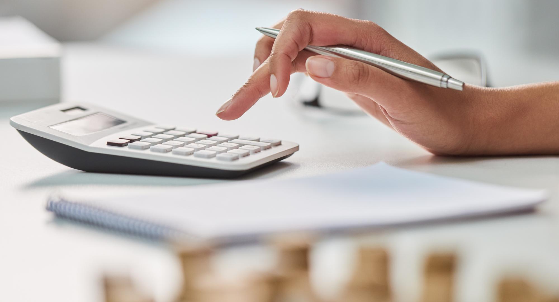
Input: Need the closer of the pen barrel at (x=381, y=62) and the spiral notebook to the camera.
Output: The spiral notebook.
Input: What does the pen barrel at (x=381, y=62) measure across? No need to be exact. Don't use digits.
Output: One centimetre.
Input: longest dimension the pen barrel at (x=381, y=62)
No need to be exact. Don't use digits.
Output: Fourteen centimetres.
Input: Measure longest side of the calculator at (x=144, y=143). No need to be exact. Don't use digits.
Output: Eighteen centimetres.
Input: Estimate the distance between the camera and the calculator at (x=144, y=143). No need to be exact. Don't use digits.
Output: Fifty-three centimetres.
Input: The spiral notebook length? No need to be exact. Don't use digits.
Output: Twenty-five centimetres.
